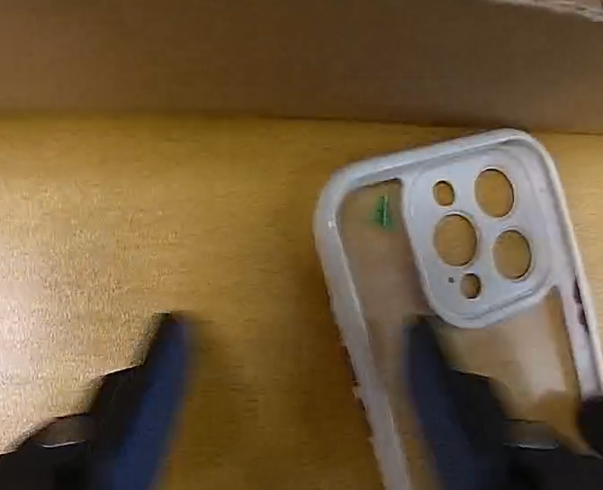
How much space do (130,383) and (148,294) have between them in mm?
36

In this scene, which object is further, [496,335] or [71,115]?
[496,335]

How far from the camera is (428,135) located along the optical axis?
6.06 inches

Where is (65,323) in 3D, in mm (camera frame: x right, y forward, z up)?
(-54, 121, -19)

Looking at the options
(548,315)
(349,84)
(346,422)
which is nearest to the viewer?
(349,84)

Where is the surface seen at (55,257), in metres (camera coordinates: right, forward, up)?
(-0.057, 0.123, -0.004)

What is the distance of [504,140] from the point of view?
15.5cm

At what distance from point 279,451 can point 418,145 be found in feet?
0.29

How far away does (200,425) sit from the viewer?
127mm

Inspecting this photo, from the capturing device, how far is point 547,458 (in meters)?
0.07

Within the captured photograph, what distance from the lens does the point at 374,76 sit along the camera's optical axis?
10.7cm

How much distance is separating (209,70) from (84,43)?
26 mm

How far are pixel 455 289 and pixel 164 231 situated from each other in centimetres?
7.8

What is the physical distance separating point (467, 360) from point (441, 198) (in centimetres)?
4.6

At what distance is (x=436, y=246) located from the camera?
15.0cm

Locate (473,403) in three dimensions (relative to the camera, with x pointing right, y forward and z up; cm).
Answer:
(2.9, 8.9, -2.7)

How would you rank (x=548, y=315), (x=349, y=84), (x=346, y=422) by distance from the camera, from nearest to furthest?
1. (x=349, y=84)
2. (x=346, y=422)
3. (x=548, y=315)

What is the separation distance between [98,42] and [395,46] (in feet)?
0.16

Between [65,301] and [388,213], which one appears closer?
[65,301]

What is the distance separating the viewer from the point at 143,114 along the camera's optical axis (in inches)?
5.15

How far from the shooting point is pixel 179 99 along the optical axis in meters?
0.12

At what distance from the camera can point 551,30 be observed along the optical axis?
8.1cm
